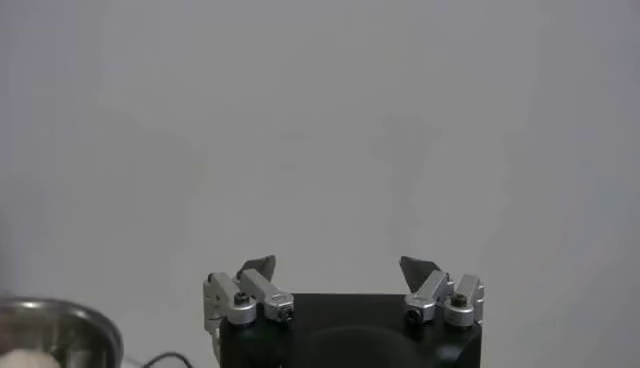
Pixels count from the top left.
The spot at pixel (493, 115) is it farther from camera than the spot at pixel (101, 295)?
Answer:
No.
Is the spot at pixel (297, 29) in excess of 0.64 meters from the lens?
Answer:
No.
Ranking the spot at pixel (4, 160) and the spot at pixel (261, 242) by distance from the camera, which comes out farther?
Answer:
The spot at pixel (4, 160).
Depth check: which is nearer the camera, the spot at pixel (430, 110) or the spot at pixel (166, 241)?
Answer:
The spot at pixel (430, 110).
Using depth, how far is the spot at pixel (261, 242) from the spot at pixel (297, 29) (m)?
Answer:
0.325 meters.
